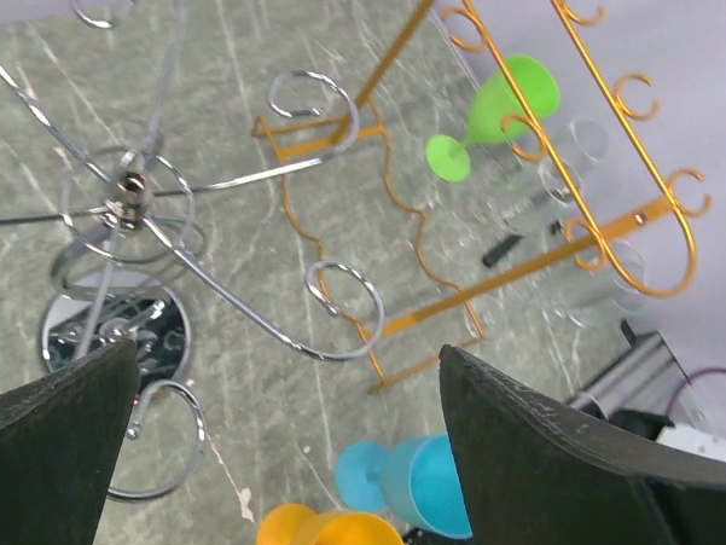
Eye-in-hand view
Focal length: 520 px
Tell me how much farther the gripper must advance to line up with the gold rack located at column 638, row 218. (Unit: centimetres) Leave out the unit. 17.4
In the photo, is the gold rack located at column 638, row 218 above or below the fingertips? Above
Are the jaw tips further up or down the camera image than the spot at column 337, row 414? Up
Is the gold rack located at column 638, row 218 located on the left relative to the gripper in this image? No
